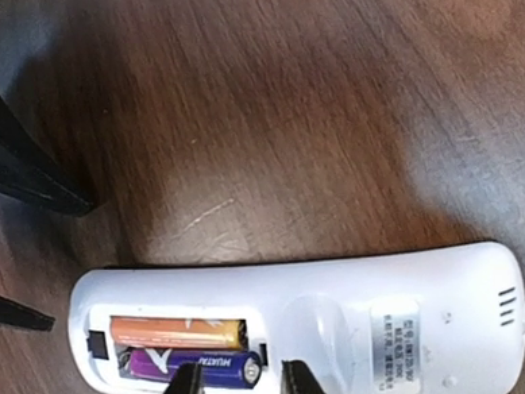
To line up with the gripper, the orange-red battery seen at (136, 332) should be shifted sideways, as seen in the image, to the right.
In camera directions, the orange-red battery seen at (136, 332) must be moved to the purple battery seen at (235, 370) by 3.0 cm to the right, 0.5 cm down and 1.4 cm back.
